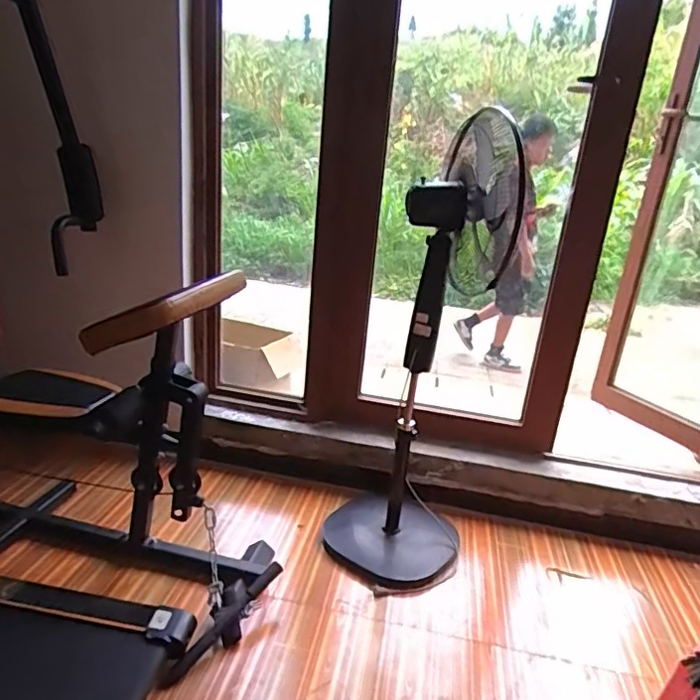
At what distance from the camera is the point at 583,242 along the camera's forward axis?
2045mm

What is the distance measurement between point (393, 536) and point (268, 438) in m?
0.639

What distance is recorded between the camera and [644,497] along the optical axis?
1.942m

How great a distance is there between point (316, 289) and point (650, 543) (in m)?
1.534

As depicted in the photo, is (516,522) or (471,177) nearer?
(471,177)

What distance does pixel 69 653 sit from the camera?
4.143 ft

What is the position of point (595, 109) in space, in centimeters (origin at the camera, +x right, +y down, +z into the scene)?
(82.8, -81.1, 193.1)

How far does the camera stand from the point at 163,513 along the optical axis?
6.092 feet

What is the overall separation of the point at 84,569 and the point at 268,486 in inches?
27.23

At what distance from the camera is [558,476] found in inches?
78.48

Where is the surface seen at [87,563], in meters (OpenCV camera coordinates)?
(-0.763, 0.622, 1.584)

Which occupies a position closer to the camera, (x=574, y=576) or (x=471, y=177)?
(x=471, y=177)

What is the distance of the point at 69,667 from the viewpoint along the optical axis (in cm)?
124.0

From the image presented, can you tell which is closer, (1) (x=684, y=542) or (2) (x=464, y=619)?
(2) (x=464, y=619)

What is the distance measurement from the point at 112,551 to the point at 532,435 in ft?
4.828

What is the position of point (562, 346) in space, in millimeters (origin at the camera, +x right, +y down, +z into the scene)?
(786, -13, 2083)

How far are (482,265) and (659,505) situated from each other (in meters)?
1.082

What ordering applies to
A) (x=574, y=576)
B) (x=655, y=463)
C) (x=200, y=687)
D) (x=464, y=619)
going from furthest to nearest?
(x=655, y=463) > (x=574, y=576) > (x=464, y=619) > (x=200, y=687)

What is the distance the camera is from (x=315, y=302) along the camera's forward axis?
224.7 centimetres

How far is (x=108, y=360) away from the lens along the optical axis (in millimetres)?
2049

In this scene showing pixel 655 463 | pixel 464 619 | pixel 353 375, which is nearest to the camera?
pixel 464 619

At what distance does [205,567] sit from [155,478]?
29.7 cm

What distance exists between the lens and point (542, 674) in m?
1.379
